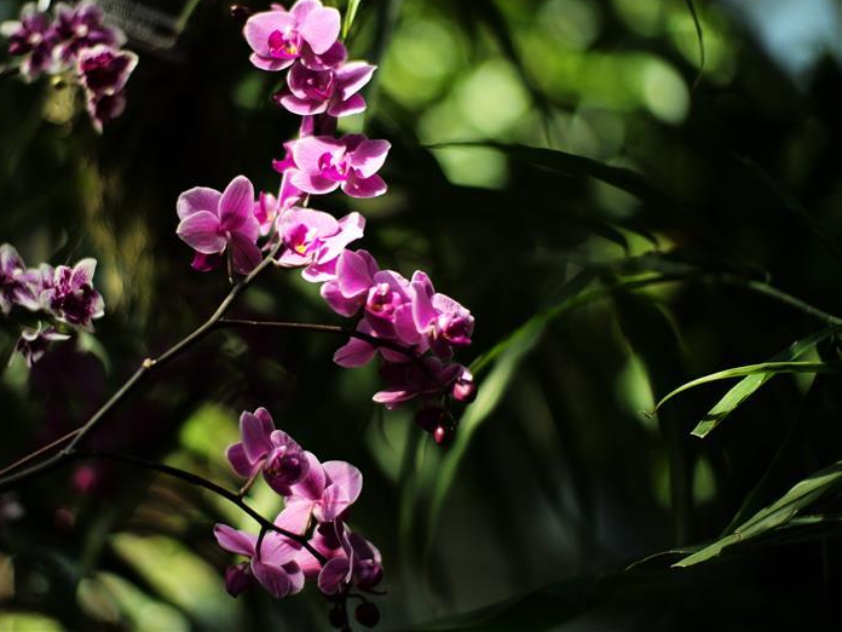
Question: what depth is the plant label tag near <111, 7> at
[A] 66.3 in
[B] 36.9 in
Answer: [B]

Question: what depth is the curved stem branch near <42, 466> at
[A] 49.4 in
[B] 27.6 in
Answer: [B]

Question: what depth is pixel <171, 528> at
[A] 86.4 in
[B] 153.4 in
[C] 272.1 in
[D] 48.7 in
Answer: [D]

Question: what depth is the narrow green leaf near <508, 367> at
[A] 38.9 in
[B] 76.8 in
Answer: [A]

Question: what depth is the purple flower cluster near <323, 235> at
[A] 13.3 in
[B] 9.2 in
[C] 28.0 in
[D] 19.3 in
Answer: [C]

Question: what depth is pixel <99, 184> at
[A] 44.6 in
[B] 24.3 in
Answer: [A]

